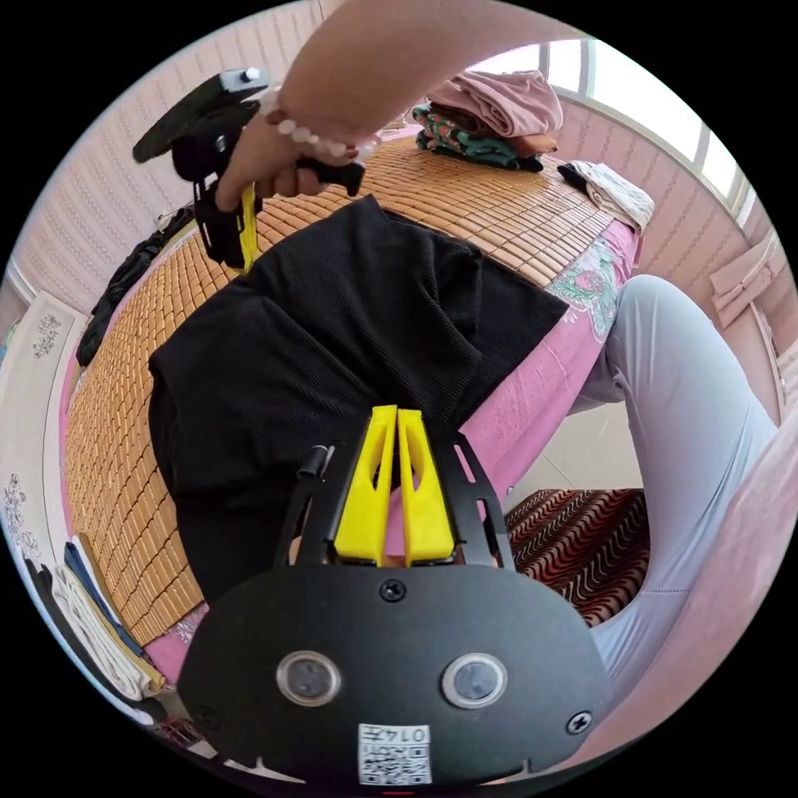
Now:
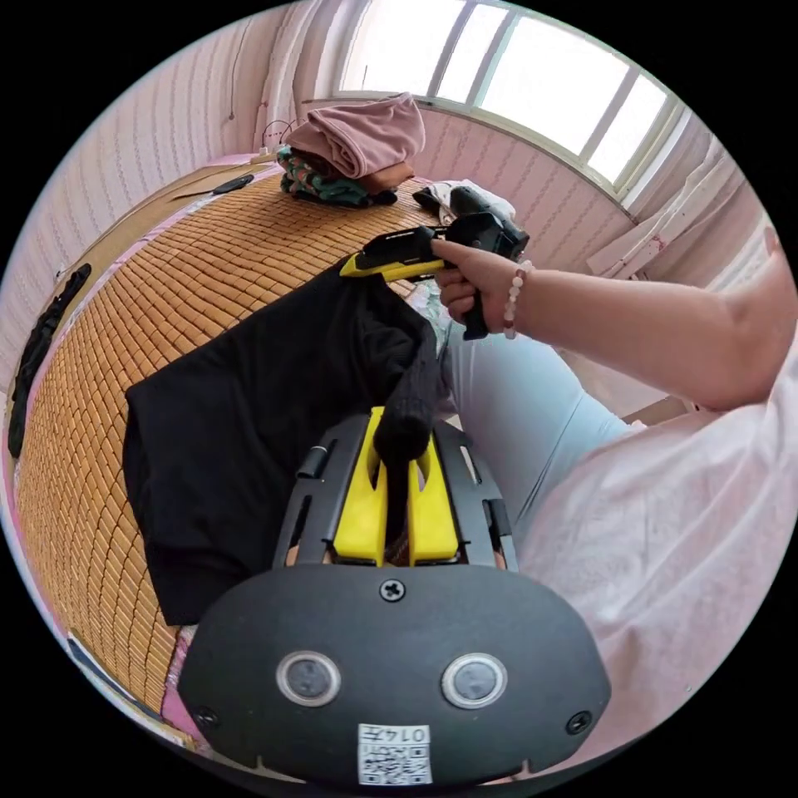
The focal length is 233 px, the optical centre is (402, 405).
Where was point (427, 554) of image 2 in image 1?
on the gripper
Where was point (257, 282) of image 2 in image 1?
[414, 209]
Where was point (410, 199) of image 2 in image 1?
[554, 171]
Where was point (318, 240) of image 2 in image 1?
[475, 187]
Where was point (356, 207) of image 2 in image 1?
[503, 168]
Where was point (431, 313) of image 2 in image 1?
[604, 279]
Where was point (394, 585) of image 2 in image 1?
on the gripper
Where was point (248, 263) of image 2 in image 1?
[399, 194]
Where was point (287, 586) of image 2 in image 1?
on the gripper
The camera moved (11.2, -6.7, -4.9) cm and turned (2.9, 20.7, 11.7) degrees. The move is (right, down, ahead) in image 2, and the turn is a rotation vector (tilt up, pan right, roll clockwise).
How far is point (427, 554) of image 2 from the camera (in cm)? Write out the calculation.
Match in image 1: it moves with the camera, so can't triangulate
Depth ~ 5.9 cm
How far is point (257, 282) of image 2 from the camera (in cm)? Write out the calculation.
Match in image 1: (414, 209)
Lens distortion: too large to triangulate
Depth ~ 34.0 cm
